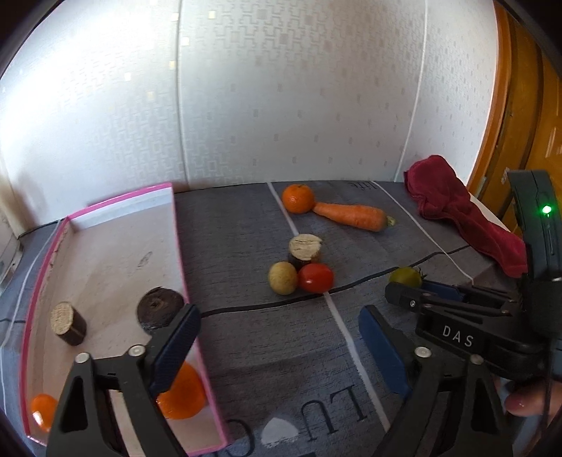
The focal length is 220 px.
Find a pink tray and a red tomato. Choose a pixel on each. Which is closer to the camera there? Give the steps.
Pink tray: at (116, 249), depth ≈ 20.0 cm
Red tomato: at (315, 276), depth ≈ 17.4 cm
Comparison: 17.4 < 20.0
Closer to the camera: red tomato
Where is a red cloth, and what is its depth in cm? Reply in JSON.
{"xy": [432, 183], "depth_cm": 30.3}
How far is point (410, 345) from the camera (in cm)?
7.0
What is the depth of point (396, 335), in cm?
7.7
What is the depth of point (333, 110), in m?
0.269
